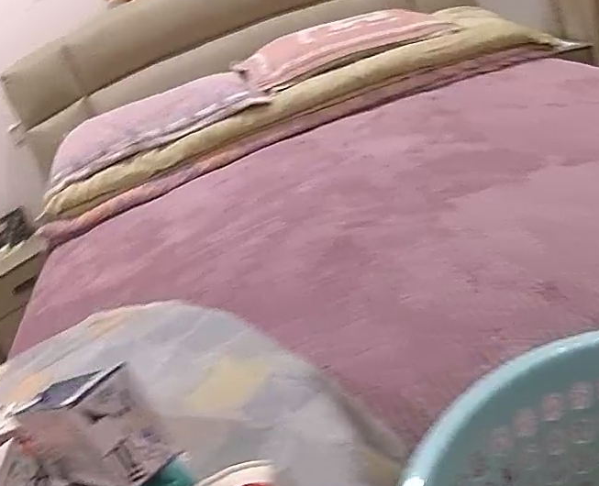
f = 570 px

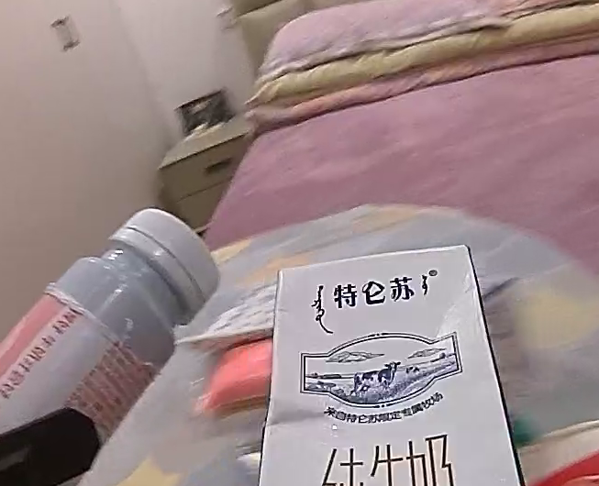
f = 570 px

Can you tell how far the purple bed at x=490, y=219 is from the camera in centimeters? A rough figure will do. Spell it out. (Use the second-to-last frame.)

Eighty-one centimetres

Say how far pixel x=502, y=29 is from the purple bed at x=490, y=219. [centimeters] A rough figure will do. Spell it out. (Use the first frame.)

One hundred seventeen centimetres

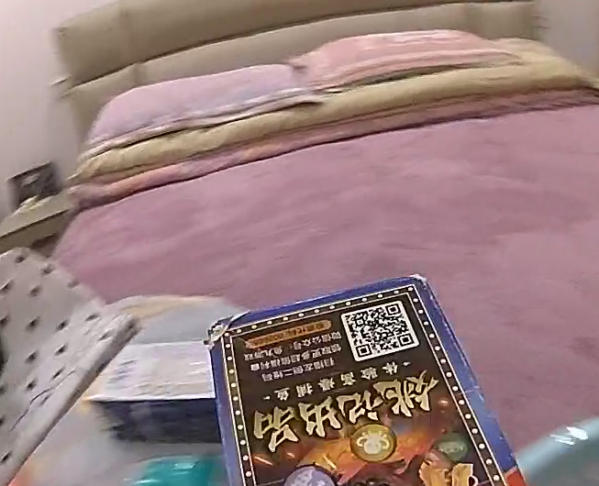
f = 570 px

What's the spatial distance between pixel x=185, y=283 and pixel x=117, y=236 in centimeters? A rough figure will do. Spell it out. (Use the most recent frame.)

Forty centimetres

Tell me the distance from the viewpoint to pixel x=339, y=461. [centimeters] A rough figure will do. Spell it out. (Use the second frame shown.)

Eleven centimetres

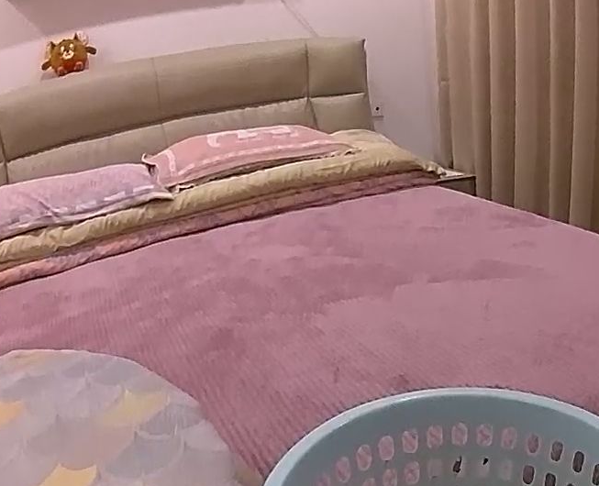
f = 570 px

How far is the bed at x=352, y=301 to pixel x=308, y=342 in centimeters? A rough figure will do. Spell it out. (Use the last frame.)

Eighteen centimetres

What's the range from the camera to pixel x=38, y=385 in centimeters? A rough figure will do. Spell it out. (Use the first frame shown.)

Forty-six centimetres

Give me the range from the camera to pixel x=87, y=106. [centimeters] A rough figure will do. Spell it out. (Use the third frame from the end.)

One hundred eighty-eight centimetres

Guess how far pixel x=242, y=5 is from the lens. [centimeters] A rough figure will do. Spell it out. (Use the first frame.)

Two hundred two centimetres

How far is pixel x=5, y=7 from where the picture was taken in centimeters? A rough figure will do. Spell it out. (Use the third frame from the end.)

One hundred fifty centimetres

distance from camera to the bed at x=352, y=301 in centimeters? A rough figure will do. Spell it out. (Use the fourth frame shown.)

One hundred five centimetres

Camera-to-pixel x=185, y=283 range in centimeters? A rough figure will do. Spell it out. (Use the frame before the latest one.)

Ninety-seven centimetres

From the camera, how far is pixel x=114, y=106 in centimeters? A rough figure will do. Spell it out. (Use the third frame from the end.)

Two hundred five centimetres

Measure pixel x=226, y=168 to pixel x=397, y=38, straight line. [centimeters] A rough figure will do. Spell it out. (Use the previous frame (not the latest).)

Seventy-two centimetres

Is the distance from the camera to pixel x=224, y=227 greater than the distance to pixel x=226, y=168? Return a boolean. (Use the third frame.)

False

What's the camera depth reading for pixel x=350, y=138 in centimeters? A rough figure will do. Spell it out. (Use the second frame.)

One hundred thirty centimetres

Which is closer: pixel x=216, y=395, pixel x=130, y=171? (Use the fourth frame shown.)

Pixel x=216, y=395

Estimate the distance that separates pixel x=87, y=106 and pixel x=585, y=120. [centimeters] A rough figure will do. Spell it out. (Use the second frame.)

One hundred fifty-eight centimetres

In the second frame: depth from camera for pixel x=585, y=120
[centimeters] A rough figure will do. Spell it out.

Ninety-eight centimetres

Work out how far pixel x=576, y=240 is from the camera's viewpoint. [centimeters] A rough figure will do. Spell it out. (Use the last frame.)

One hundred twenty-nine centimetres

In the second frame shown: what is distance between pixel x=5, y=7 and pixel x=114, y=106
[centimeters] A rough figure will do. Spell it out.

Sixty-four centimetres

